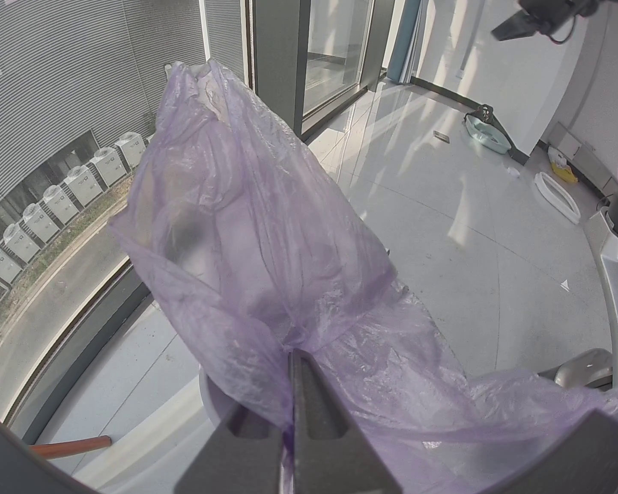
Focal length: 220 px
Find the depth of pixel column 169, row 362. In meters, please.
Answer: 0.402
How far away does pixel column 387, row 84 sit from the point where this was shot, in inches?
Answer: 74.9
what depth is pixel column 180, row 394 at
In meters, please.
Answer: 0.370
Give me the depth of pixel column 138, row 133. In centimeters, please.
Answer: 35.3
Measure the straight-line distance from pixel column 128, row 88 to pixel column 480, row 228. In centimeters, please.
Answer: 116.0
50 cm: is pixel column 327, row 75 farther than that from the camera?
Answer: Yes
